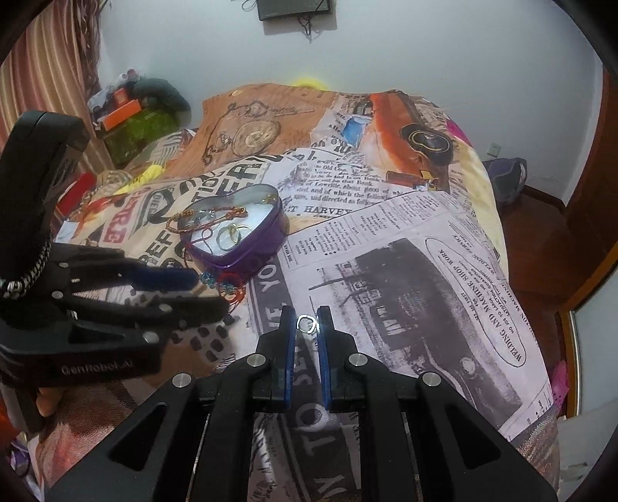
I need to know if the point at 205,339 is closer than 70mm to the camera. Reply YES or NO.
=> NO
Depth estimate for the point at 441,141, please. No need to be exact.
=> 460mm
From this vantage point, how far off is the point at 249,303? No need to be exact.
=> 169mm
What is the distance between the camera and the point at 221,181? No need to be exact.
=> 283mm
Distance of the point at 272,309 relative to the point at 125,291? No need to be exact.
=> 147mm
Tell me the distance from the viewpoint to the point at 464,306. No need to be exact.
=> 138mm
